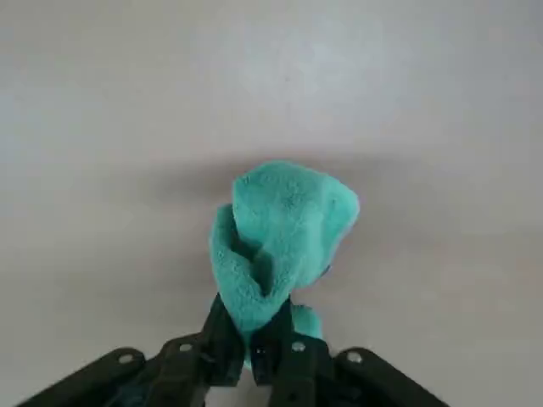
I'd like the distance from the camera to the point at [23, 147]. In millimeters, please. 267 millimeters
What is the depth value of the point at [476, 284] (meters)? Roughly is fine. 0.28 meters
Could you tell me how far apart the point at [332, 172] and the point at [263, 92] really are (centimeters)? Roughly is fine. 8 centimeters
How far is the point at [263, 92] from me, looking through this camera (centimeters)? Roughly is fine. 25 centimeters
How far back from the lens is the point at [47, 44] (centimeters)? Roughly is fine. 25 centimeters
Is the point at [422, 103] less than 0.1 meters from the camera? no
